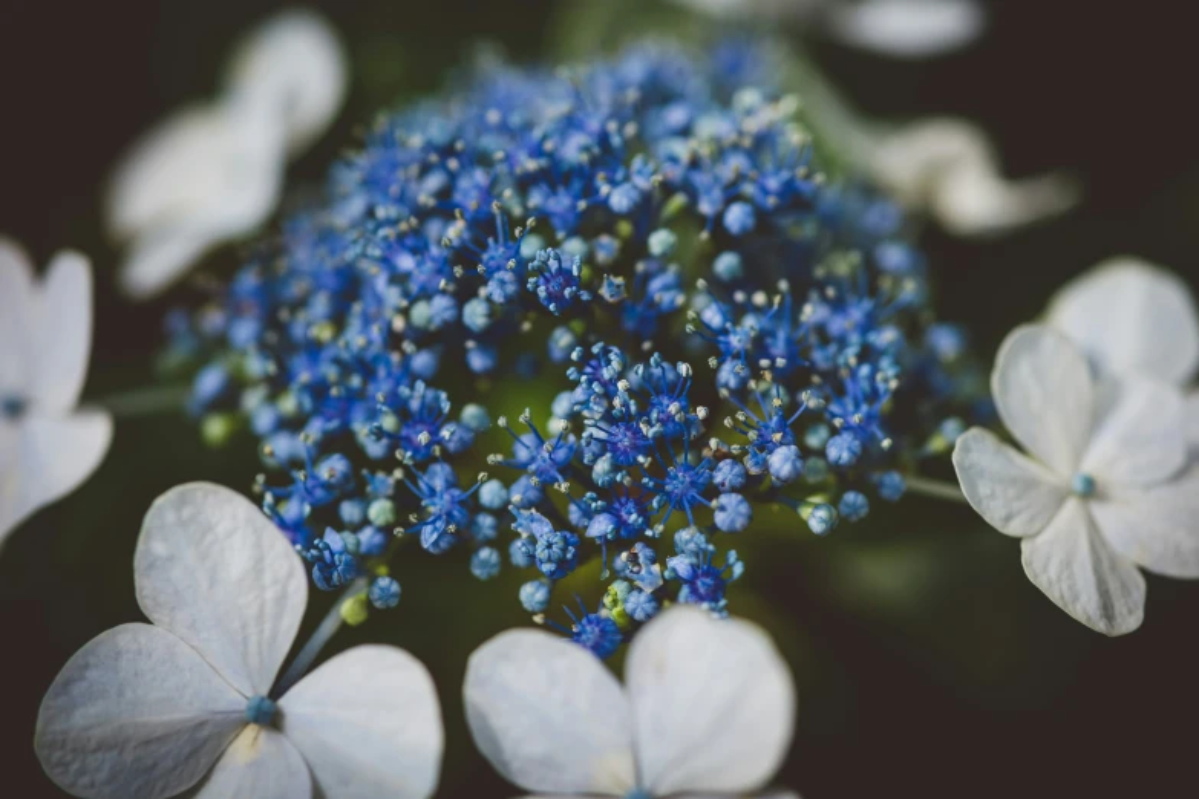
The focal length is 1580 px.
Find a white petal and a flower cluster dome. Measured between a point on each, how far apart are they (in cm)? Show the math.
White petal: at (221, 580), depth ≈ 12.6 cm
Flower cluster dome: at (582, 337), depth ≈ 13.6 cm
Gap across the image ≈ 3.5 cm
Depth gap = 13.6 - 12.6 = 1.0 cm
Distance = sqrt(gap across the image^2 + depth gap^2) = sqrt(3.5^2 + 1.0^2) = 3.6 cm
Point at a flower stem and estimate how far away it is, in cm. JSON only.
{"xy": [317, 639], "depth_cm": 13.0}
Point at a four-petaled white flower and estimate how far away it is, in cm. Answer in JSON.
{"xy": [228, 680], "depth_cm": 12.6}
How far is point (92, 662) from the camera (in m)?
0.123
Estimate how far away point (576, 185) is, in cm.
13.8
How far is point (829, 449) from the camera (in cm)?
13.2
